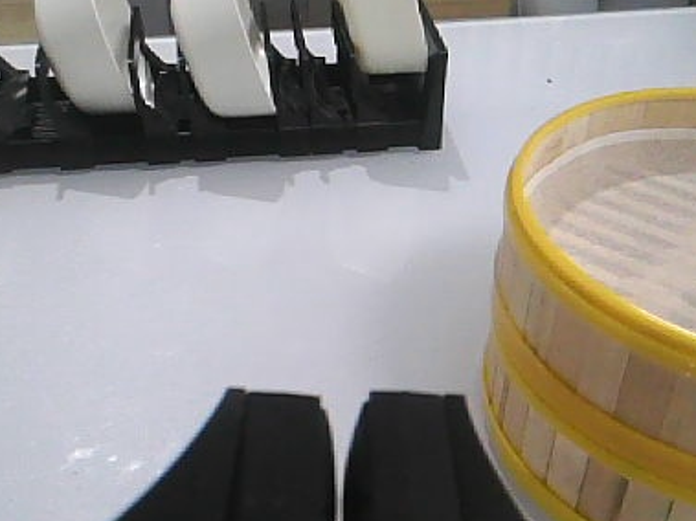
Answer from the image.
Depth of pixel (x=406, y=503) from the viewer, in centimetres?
Roughly 9.2 cm
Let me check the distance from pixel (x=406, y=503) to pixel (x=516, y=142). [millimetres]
Roughly 608 mm
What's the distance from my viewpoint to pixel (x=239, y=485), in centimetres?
Roughly 9.3 cm
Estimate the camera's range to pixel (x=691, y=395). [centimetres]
Roughly 32.5 cm
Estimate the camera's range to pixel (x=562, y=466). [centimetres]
Roughly 38.8 cm
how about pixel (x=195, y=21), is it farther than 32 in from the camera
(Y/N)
N
